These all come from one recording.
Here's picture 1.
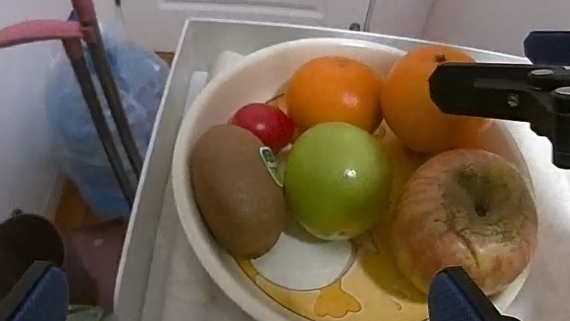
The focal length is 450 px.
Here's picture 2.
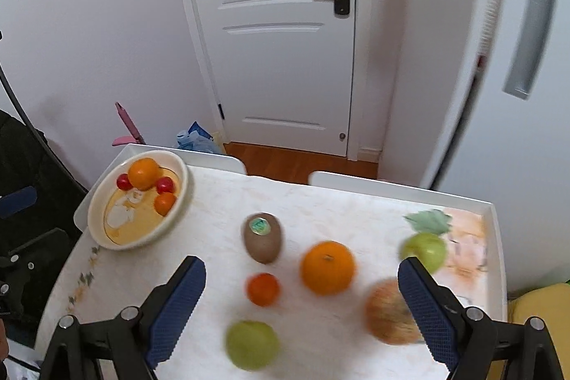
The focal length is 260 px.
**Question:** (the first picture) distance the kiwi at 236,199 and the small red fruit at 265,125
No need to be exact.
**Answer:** Somewhere around 56 mm.

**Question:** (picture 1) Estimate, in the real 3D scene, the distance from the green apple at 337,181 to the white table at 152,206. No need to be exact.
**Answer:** Looks like 87 mm.

